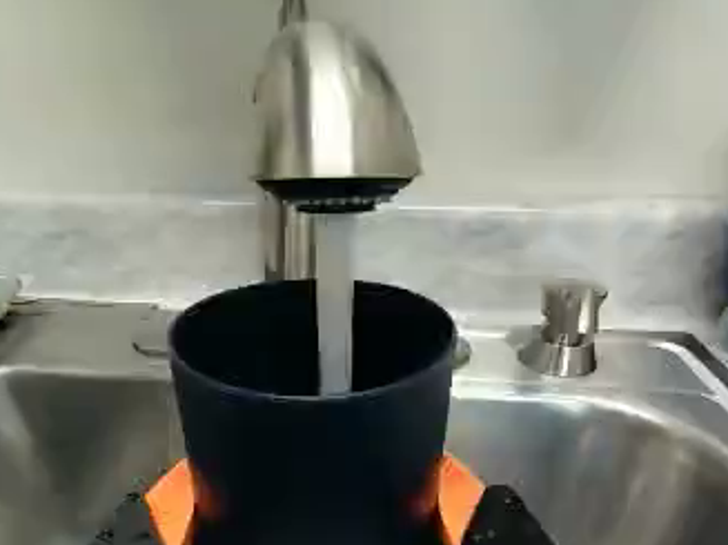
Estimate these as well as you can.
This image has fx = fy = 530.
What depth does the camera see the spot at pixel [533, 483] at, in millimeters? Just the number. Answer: 372
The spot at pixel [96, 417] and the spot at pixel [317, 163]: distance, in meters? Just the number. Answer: 0.32
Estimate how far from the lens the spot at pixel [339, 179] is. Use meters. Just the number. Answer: 0.15
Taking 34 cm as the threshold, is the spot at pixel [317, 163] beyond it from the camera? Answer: No.
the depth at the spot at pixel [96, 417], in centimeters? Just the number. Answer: 38
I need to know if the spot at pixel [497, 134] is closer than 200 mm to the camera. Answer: No.
